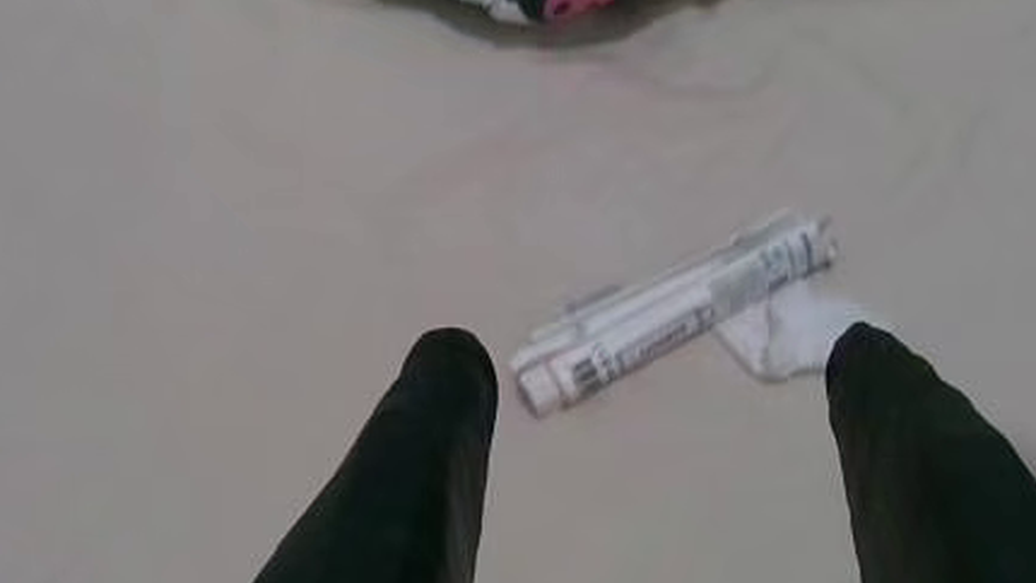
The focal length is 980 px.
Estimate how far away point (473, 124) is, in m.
0.473
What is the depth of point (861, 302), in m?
0.407
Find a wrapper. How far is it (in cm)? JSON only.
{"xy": [673, 314], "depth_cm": 39.1}
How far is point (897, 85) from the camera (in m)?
0.483
